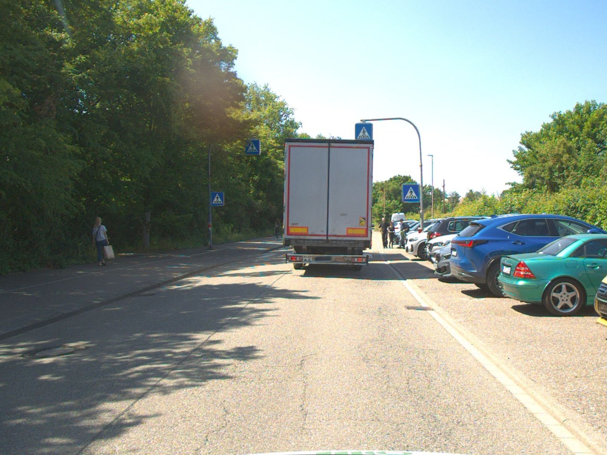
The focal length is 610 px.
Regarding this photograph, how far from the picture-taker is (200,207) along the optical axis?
41.8 meters

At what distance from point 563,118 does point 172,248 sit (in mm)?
32518

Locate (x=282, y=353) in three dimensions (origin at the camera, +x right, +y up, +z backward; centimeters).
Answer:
(-24, -138, -708)

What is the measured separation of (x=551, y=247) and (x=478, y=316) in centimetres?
183

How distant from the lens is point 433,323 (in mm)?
9719

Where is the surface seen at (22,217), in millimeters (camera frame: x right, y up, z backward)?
(-9320, 323, -20830)

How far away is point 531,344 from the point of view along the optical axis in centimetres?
767

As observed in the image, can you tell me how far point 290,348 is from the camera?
7.45 metres

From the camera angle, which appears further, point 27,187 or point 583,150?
point 583,150

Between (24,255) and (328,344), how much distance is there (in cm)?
1373

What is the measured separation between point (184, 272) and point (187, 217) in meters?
16.3

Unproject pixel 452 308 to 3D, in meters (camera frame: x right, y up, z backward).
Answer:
(2.75, -1.43, -11.19)

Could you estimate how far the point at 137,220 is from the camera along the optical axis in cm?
3369

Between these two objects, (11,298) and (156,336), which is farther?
(11,298)

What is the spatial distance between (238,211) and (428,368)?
162 feet

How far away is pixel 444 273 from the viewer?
15.8m

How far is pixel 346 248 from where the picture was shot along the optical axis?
61.3ft

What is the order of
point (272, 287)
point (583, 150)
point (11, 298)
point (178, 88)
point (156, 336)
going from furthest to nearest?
point (583, 150) → point (178, 88) → point (272, 287) → point (11, 298) → point (156, 336)

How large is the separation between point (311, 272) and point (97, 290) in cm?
680

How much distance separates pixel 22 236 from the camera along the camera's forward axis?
2078 cm

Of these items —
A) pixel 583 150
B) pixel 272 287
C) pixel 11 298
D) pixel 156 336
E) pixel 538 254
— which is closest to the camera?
pixel 156 336

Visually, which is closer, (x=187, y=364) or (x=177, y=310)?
(x=187, y=364)

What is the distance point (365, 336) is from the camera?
27.7ft
